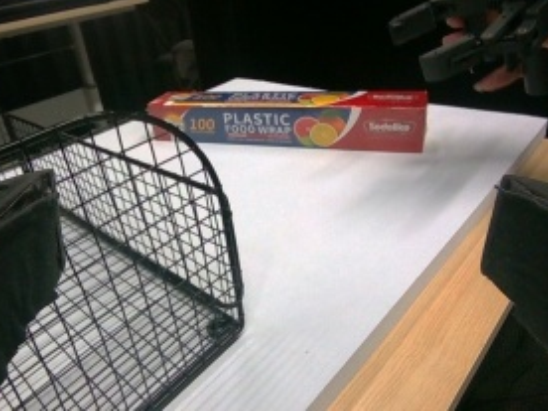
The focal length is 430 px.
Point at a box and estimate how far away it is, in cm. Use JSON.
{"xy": [370, 120], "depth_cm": 46.5}
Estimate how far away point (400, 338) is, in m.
0.275
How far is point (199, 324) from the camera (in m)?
0.283
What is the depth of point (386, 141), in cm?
46.9
